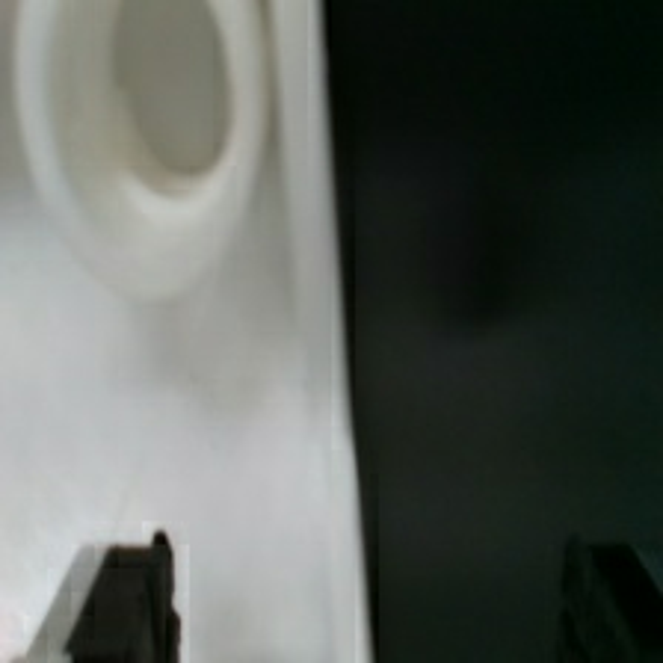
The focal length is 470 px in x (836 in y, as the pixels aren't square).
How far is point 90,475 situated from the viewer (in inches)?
4.95

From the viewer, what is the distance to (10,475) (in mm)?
124

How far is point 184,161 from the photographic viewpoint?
0.368ft

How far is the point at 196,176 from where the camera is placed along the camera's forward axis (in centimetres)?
11.2

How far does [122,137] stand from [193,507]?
5.7 cm

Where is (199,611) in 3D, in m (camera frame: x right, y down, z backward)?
(-0.039, 0.046, -0.136)

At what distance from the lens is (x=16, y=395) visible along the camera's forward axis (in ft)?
0.394

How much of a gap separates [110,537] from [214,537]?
0.092 ft

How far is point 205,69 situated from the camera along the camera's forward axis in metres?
0.108

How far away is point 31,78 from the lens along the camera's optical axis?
98mm

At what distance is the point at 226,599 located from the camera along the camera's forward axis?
0.135 metres

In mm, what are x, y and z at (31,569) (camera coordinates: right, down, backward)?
(-85, 38, -130)

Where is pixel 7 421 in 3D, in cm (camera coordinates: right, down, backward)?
(-8.5, 1.4, -12.1)

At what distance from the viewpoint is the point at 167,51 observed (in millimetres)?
107

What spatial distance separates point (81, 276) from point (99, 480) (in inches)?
1.27
